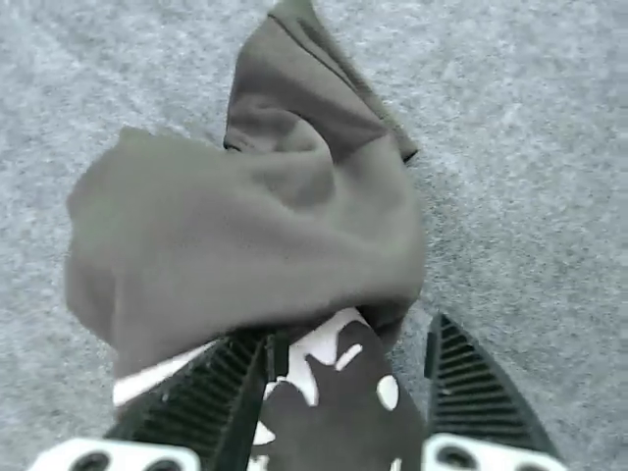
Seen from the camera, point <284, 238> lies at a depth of 12 centimeters.
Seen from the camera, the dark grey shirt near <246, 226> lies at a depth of 12 centimeters.
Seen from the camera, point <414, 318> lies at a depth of 18 centimeters.
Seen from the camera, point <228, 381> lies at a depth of 10 centimeters.
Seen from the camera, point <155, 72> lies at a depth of 18 centimeters.
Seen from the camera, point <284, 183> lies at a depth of 13 centimeters.
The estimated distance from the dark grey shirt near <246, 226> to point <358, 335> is 5 centimeters.
